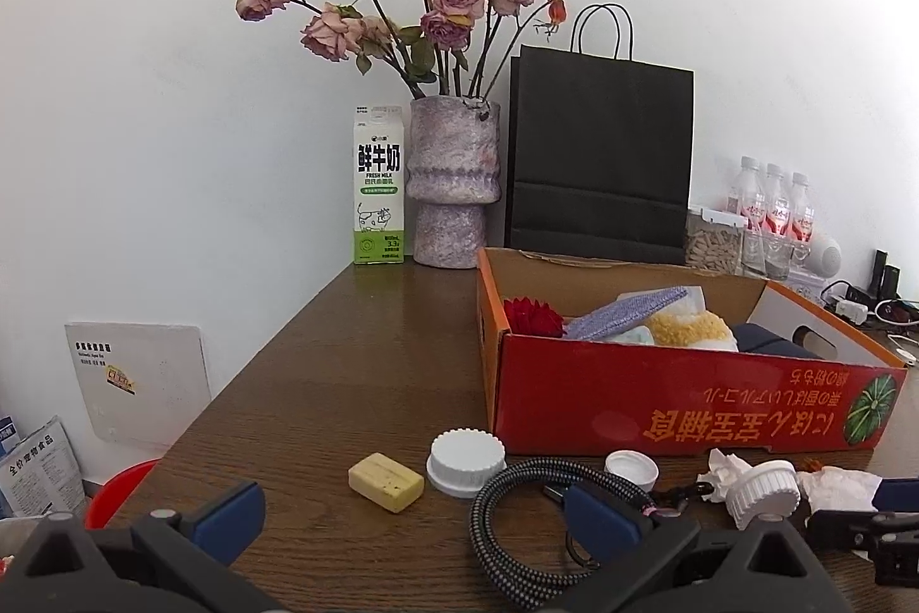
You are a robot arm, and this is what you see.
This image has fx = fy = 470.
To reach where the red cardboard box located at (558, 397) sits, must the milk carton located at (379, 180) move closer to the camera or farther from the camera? closer
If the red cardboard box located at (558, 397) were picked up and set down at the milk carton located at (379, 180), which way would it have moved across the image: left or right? left
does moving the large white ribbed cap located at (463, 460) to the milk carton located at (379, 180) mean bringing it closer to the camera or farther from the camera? farther
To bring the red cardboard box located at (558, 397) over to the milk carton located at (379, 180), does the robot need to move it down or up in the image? up
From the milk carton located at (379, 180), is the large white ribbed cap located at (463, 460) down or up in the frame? down
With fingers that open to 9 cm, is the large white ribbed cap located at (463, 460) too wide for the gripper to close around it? No.
